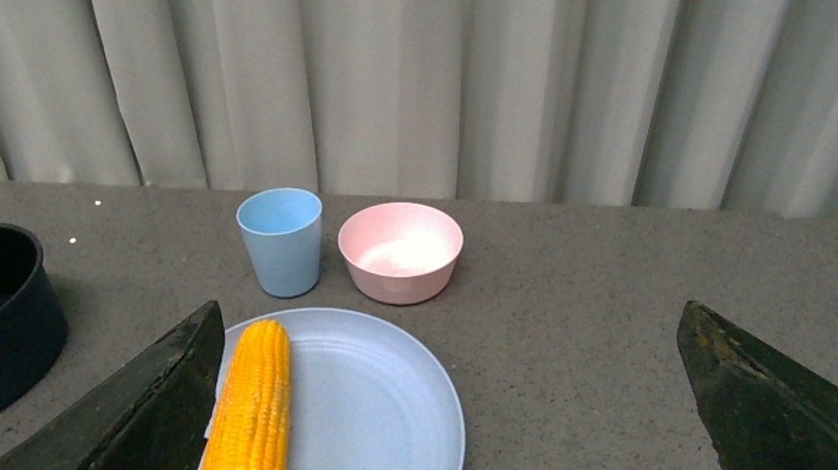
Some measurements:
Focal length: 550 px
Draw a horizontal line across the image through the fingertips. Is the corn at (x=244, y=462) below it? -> yes
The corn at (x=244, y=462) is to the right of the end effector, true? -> no
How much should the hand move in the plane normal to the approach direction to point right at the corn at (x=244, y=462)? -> left: 0.097 m / down: 0.231 m
